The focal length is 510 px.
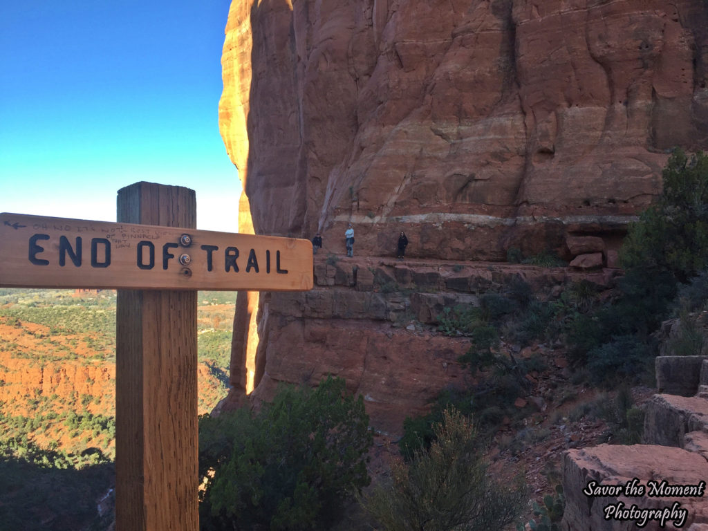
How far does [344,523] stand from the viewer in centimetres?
748

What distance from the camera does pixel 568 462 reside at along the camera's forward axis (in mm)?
3123

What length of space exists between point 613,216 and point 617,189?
2.59 feet

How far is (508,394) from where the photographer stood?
10055mm

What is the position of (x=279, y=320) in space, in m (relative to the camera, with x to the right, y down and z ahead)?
(-2.20, 1.63, 15.11)

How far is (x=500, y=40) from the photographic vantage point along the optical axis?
17516mm

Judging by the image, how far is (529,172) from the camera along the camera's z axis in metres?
16.3

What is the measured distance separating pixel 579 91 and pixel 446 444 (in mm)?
14661

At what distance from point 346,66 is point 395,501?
20.3 meters

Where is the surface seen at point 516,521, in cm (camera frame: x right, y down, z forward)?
(144, 227, 453)

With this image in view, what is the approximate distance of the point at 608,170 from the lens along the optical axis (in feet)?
49.1

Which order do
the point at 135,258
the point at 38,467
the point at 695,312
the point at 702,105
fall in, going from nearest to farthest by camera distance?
1. the point at 135,258
2. the point at 695,312
3. the point at 702,105
4. the point at 38,467

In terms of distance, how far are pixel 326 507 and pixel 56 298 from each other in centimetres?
7640

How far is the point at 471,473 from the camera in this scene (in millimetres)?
4727

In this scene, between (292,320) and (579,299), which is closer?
(579,299)

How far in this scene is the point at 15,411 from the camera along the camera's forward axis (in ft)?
85.3

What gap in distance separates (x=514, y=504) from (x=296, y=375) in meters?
10.1

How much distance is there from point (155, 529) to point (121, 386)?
59cm

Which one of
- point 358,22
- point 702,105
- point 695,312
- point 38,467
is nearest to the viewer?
point 695,312

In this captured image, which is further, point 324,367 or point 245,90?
point 245,90

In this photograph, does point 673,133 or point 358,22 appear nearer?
point 673,133

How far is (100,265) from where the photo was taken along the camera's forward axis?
1968 mm

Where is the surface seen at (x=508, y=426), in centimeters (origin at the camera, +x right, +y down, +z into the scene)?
(282, 295, 933)
